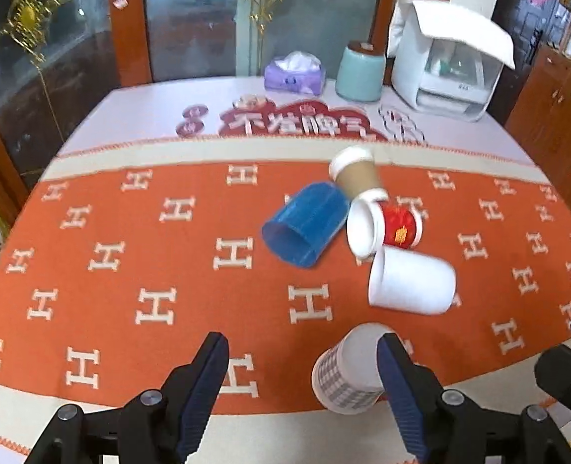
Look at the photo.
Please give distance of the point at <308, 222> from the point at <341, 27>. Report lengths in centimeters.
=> 69.1 centimeters
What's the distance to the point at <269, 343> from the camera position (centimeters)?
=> 30.8 centimeters
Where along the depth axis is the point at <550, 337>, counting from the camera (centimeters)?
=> 31.0 centimeters
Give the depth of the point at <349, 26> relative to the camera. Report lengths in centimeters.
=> 70.9 centimeters
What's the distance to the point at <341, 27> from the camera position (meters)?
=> 0.711 meters
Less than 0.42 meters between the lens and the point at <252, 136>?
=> no
